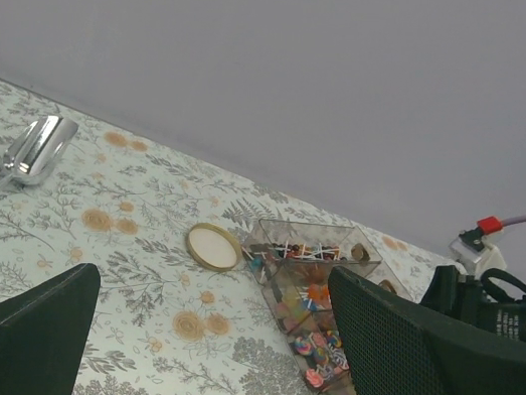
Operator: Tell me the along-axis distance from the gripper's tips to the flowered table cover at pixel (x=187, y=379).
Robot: 5.9 cm
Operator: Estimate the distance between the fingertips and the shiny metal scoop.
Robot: 43.0 cm
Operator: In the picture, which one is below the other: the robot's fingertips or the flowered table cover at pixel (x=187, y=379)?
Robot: The flowered table cover at pixel (x=187, y=379)
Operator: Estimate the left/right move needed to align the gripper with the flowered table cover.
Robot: Left: 2.7 cm
